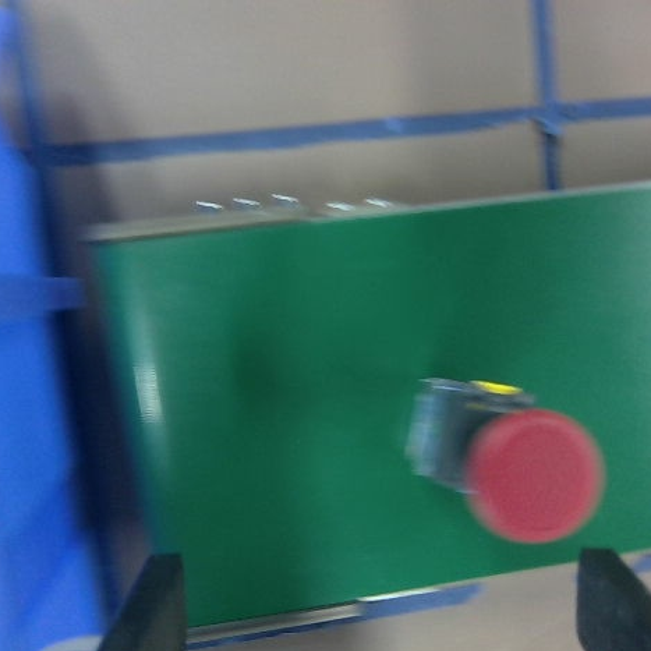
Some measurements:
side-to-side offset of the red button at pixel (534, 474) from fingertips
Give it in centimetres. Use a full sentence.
To be in line with the red button at pixel (534, 474), the fingertips should slide 5.6 centimetres to the right.
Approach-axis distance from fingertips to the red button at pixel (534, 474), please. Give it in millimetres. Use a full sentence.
The axial distance from the jaws to the red button at pixel (534, 474) is 54 millimetres.
